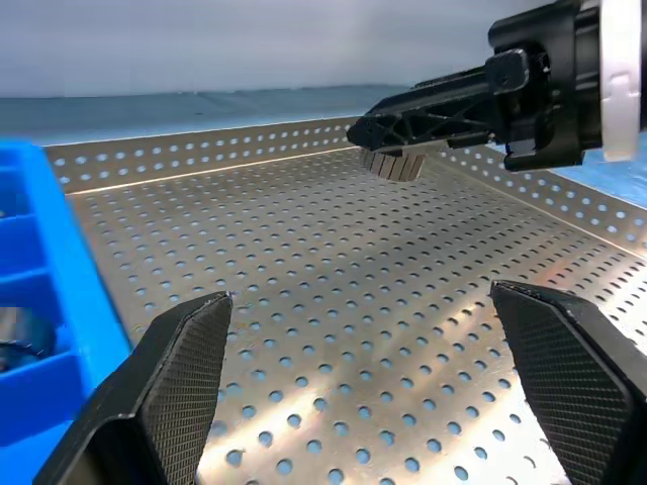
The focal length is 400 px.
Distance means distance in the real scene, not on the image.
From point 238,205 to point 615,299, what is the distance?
1.068 ft

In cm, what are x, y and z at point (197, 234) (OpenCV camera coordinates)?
(-10.2, -0.8, 31.4)

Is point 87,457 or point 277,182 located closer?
point 87,457

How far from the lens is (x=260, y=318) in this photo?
0.813ft

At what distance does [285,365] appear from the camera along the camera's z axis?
0.728 feet

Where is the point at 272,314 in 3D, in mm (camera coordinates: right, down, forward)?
(-34, 44, 253)

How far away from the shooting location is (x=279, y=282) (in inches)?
11.06

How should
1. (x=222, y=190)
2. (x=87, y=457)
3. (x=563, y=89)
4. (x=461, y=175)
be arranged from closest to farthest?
(x=87, y=457)
(x=563, y=89)
(x=222, y=190)
(x=461, y=175)

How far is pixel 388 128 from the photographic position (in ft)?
0.633

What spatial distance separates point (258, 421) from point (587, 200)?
1.269ft

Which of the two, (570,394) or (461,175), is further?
(461,175)

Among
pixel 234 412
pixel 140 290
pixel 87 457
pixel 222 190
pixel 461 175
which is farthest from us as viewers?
pixel 461 175

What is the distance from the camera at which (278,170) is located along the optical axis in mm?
437

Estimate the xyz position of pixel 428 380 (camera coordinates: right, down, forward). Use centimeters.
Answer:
(5.8, 7.7, 22.6)

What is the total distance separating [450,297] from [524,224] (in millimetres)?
167

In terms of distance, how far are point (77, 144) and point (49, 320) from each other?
193 mm

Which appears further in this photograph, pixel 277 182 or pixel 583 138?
pixel 277 182

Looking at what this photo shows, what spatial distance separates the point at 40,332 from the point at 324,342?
0.144 m

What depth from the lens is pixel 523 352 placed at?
0.298ft

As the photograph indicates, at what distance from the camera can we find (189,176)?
39.8cm

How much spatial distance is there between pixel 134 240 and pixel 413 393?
0.738 feet

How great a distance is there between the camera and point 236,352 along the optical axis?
22.3cm

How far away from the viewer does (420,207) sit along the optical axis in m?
0.406
